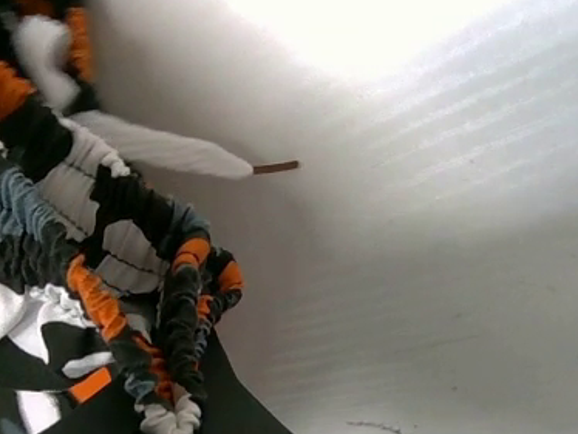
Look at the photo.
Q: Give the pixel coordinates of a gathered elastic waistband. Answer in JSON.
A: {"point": [164, 334]}
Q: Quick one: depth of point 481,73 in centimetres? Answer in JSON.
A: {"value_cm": 13.4}
